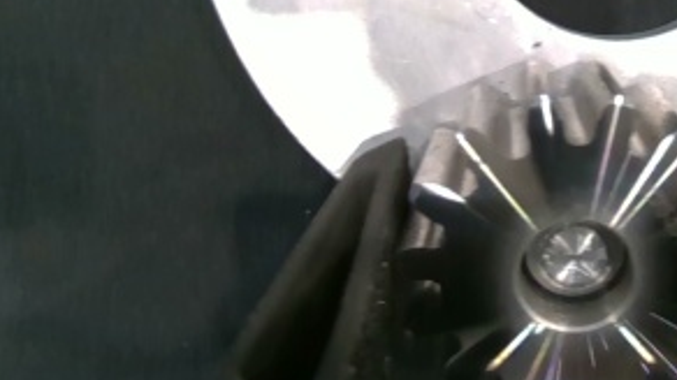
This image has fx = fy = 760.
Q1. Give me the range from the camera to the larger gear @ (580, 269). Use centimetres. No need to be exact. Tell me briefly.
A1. Close to 10 cm.

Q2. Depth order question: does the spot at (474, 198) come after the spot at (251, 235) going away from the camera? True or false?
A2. false

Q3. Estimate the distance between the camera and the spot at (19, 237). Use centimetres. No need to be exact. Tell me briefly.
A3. Roughly 16 cm.

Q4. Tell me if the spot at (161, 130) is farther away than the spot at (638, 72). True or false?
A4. true

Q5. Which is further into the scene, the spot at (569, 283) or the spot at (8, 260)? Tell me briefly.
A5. The spot at (8, 260) is the farther one.

